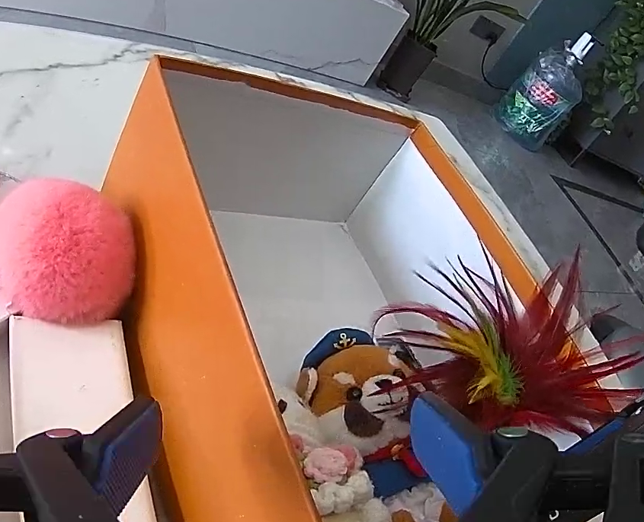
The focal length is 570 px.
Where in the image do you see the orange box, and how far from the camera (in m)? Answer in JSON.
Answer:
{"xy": [181, 297], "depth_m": 0.221}

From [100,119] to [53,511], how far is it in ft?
1.239

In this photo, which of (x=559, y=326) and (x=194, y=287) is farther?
(x=559, y=326)

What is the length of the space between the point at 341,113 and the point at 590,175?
8.508 ft

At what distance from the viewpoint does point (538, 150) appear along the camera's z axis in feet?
7.385

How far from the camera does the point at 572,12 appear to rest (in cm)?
203.4

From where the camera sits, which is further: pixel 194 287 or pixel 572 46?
pixel 572 46

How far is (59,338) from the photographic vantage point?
0.769ft

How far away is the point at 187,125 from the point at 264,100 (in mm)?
49

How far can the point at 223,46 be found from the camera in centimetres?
145.1

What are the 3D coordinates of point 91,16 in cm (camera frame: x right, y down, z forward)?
(-56.0, -60.8, 123.2)

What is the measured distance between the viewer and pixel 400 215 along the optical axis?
1.363 ft

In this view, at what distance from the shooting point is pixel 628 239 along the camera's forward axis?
7.487ft

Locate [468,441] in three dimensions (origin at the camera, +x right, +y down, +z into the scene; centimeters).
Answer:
(2.9, 3.5, 10.5)

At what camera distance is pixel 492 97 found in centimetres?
231.8

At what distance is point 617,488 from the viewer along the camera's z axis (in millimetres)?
74

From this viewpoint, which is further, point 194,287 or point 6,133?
point 6,133

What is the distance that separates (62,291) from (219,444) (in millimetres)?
100
